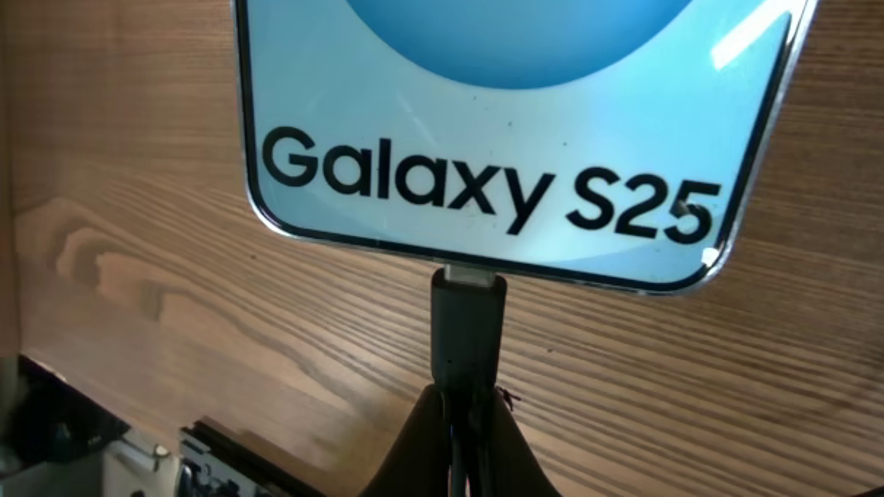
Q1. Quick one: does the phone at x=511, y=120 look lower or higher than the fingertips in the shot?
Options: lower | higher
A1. higher

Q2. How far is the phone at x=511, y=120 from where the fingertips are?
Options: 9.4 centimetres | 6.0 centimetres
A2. 6.0 centimetres

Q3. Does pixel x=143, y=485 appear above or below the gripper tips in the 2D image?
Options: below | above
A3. below

